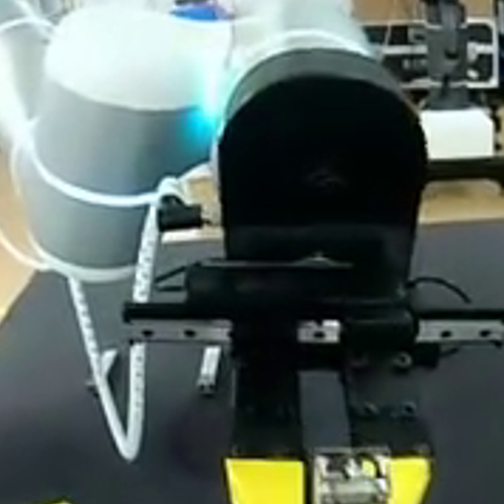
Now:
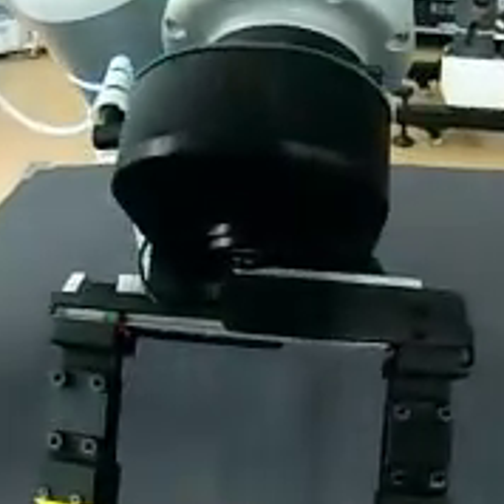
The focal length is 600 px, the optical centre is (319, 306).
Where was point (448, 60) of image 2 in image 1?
[426, 115]
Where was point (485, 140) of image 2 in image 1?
[469, 189]
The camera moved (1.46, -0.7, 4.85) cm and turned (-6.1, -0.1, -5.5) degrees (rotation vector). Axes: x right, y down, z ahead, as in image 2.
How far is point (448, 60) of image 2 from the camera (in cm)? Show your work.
In image 1: (426, 115)
Lens distortion: too large to triangulate
Estimated depth ≈ 213.1 cm
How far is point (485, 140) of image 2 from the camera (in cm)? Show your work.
In image 1: (469, 189)
Lens distortion: too large to triangulate
Estimated depth ≈ 239.1 cm
